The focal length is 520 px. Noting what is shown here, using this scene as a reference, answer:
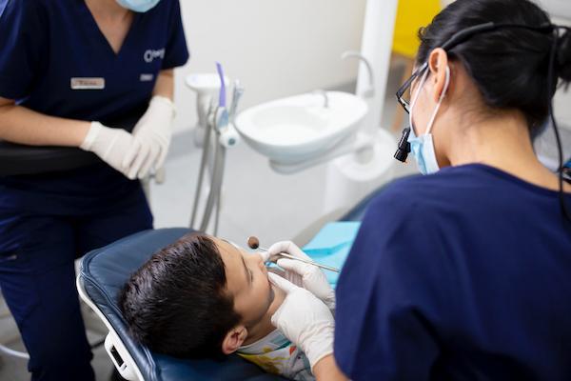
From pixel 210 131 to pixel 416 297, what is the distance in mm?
1122

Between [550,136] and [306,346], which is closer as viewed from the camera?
[306,346]

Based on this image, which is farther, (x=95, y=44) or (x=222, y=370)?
(x=95, y=44)

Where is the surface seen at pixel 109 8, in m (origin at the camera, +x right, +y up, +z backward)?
(-0.45, 0.47, -1.33)

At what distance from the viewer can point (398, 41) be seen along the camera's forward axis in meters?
2.93

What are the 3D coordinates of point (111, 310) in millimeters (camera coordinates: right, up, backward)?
(-337, -234, -1005)

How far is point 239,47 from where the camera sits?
2.81m

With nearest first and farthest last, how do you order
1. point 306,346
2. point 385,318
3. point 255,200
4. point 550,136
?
1. point 385,318
2. point 306,346
3. point 550,136
4. point 255,200

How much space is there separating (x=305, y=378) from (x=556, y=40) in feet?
2.60

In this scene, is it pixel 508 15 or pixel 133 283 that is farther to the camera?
pixel 133 283

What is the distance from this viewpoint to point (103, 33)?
132 cm

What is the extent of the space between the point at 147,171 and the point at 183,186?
1.26 m

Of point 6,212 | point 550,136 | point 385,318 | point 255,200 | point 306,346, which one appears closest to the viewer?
point 385,318

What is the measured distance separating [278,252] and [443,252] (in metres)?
0.60

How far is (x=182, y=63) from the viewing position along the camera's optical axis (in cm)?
162

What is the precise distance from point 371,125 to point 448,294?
150 centimetres

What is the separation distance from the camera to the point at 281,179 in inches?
113

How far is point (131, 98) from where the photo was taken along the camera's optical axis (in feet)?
4.76

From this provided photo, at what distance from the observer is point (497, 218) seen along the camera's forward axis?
2.12 feet

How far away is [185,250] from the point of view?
1.04 meters

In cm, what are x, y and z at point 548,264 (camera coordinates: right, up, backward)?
(33, -9, -65)

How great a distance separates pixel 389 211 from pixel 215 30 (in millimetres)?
2224

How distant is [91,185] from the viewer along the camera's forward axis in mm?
1415
